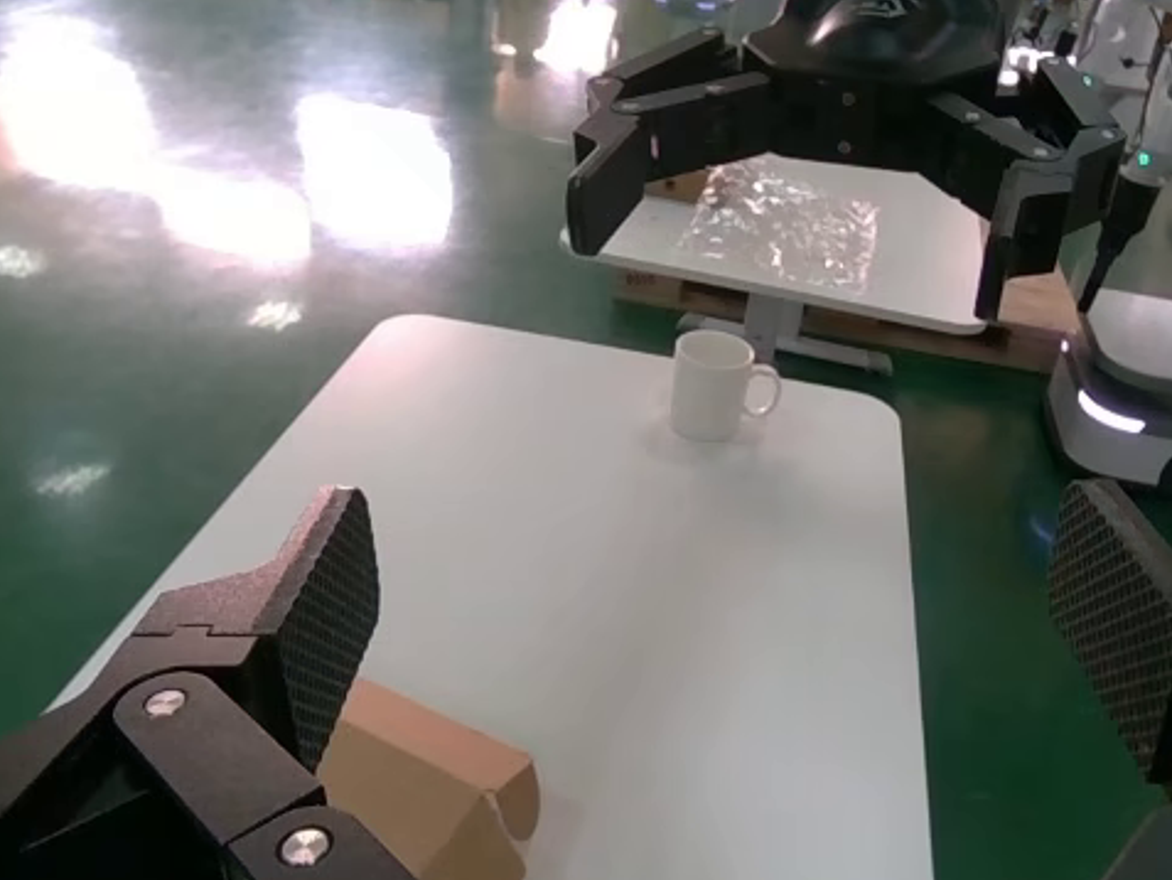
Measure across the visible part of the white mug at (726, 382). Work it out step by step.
Real span ≈ 10.0 cm
Edge pixels: (723, 439), (729, 336)
Span in pixels = √((729 - 723)² + (439 - 336)²) = 103 px
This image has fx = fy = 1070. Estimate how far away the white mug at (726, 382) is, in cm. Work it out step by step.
Depth = focal length · real span / span in pixels = 1070 · 10.0 / 103 = 103.9 cm
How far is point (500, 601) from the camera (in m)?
0.83
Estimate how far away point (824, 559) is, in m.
0.91
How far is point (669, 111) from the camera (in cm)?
29.3
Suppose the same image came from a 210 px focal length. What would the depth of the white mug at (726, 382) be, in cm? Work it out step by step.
Depth = focal length · real span / span in pixels = 210 · 10.0 / 103 = 20.4 cm
